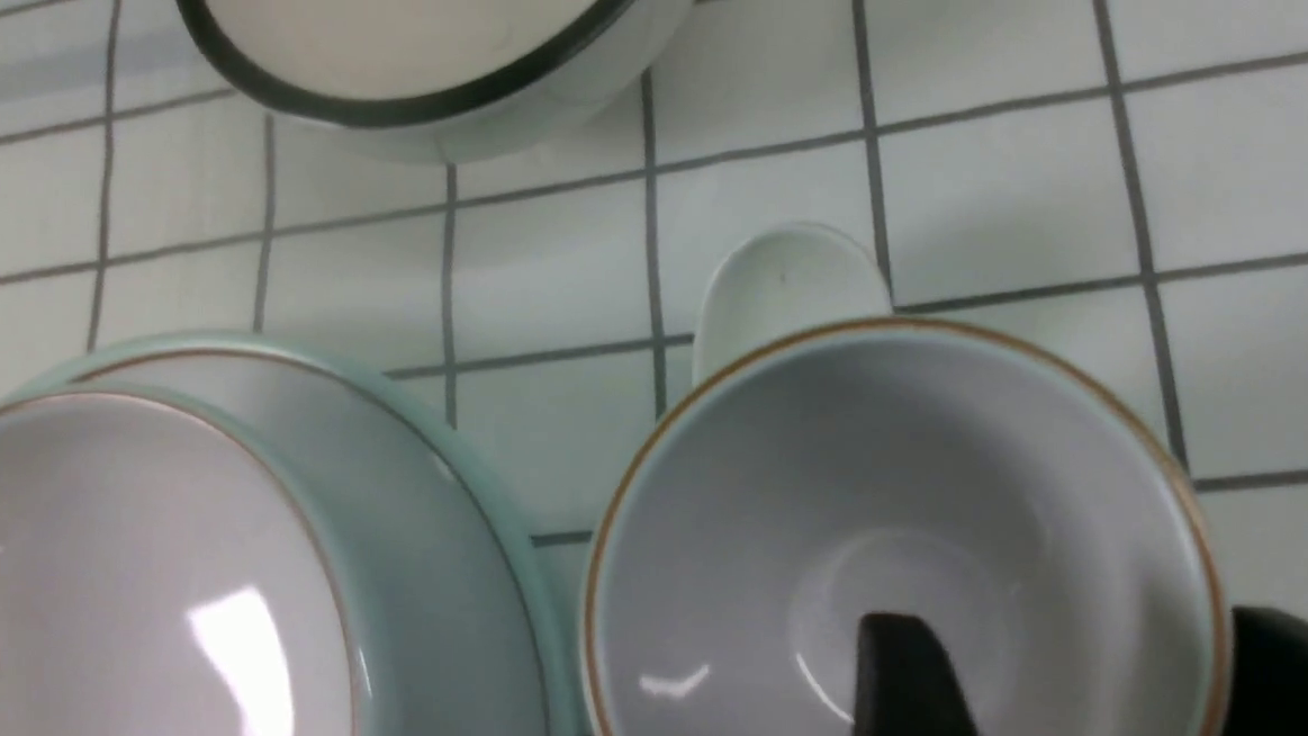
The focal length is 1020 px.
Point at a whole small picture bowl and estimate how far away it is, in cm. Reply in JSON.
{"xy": [901, 468], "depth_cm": 15.6}
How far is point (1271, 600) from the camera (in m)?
0.182
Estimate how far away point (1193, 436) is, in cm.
19.1
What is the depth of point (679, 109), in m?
0.228
